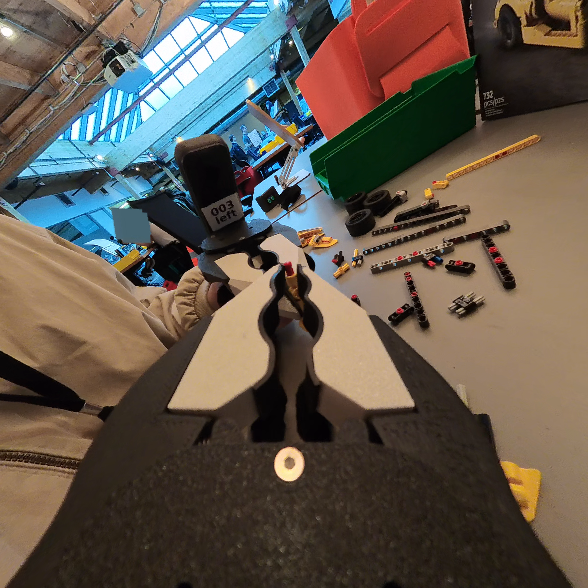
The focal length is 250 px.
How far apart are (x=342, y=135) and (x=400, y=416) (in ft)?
2.280

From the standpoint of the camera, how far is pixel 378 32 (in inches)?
20.59

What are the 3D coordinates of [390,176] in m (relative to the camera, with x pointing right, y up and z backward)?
(0.188, 0.231, -0.484)

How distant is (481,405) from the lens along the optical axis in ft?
0.488

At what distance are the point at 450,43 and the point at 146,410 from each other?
88.1cm

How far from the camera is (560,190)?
23.7 cm

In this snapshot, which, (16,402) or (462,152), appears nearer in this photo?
(16,402)

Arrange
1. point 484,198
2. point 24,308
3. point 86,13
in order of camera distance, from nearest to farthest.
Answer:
point 24,308 < point 484,198 < point 86,13

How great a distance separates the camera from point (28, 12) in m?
2.867

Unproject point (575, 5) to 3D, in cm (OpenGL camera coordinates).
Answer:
(32.0, 32.7, -28.0)

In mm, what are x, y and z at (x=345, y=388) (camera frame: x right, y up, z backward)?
(14, -26, -68)

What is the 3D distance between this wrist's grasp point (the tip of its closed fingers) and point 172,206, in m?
1.397

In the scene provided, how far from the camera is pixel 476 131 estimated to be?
436mm

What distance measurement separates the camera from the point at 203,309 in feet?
1.072

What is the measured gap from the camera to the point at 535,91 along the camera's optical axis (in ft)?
1.162

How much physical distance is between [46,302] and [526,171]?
538 millimetres

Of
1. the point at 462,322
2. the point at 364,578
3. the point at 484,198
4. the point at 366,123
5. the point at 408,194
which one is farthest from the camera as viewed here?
the point at 366,123

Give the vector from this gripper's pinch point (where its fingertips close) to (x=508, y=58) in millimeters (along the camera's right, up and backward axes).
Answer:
(314, 328, -208)

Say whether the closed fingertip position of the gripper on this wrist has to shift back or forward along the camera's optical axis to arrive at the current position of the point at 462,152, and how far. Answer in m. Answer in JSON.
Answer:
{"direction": "forward", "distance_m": 0.254}

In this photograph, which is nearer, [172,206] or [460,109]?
[460,109]

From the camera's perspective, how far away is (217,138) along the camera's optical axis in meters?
0.209

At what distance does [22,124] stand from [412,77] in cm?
582.1

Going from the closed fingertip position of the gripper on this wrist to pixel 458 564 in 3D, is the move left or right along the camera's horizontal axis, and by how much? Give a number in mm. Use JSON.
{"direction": "right", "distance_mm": 26}

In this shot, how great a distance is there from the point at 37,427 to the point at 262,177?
3.464m

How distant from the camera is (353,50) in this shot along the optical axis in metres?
0.557

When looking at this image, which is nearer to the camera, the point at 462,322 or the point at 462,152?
the point at 462,322

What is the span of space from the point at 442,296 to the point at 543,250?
3.19 inches
